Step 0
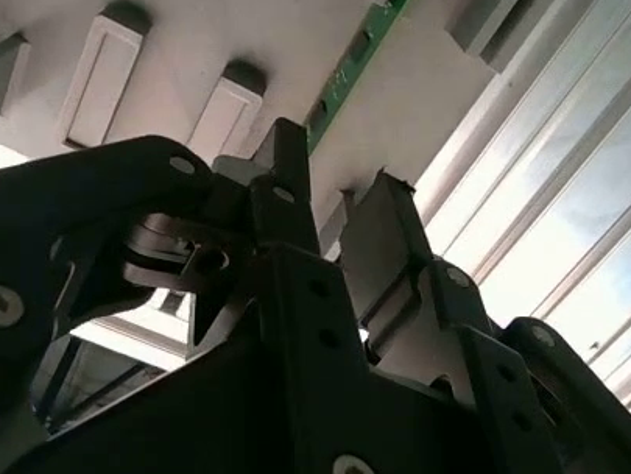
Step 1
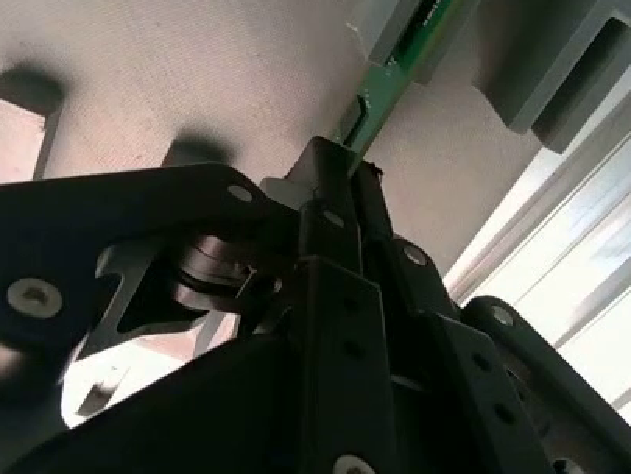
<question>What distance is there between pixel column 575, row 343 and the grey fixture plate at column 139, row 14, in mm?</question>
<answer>about 172mm</answer>
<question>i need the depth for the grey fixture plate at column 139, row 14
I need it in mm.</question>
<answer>about 145mm</answer>
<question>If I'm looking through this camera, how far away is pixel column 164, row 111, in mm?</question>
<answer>about 159mm</answer>
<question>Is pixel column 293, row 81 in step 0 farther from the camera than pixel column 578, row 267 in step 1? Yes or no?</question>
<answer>yes</answer>
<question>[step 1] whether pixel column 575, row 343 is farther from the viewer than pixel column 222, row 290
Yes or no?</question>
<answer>yes</answer>
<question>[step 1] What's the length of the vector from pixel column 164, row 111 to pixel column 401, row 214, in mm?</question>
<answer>about 71mm</answer>
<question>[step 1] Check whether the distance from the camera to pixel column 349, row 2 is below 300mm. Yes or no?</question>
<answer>yes</answer>
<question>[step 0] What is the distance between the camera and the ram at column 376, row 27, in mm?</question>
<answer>about 203mm</answer>
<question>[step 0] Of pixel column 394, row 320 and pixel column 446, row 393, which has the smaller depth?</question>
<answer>pixel column 446, row 393</answer>
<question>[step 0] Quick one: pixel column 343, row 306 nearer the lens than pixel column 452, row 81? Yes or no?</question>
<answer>yes</answer>
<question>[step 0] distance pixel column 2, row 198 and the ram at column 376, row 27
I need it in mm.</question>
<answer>about 150mm</answer>
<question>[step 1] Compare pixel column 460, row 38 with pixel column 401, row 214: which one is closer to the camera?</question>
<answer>pixel column 460, row 38</answer>
